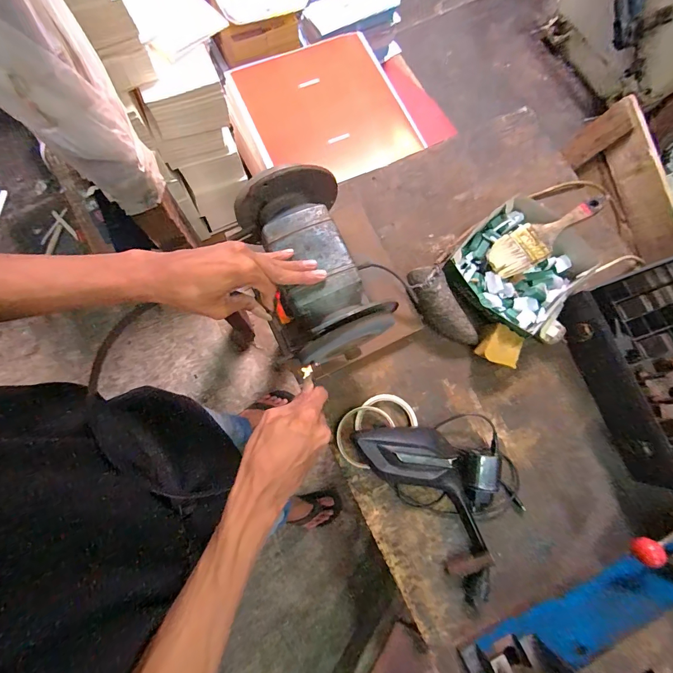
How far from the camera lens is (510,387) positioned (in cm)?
55.2

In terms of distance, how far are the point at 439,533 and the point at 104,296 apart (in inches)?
19.95

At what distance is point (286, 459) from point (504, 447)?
356 mm

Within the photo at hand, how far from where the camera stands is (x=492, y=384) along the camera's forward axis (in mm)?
554

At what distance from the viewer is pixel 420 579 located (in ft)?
1.619

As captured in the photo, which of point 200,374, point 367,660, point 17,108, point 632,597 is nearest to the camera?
point 17,108

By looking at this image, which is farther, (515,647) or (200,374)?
(200,374)

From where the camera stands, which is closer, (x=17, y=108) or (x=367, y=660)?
(x=17, y=108)

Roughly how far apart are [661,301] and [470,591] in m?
0.496

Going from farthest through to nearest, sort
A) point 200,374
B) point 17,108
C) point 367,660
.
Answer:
point 200,374 > point 367,660 > point 17,108

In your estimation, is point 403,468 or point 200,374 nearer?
point 403,468

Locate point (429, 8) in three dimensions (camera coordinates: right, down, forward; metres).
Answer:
(0.440, -1.562, 1.708)

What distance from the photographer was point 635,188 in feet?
2.738

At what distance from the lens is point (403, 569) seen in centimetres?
49.7

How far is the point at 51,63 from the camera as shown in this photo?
0.310 m

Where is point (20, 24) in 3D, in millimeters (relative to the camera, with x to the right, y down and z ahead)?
(-249, -246, 283)

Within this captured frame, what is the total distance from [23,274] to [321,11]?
4.783 feet

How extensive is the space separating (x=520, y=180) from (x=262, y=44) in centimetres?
110.9

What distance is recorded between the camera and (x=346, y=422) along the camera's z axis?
53.8 cm

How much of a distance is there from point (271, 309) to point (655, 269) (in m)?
0.554

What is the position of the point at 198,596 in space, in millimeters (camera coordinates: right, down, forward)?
(-112, 212, 292)

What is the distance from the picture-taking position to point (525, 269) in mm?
539

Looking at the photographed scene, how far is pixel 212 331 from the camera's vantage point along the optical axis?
1.359 metres
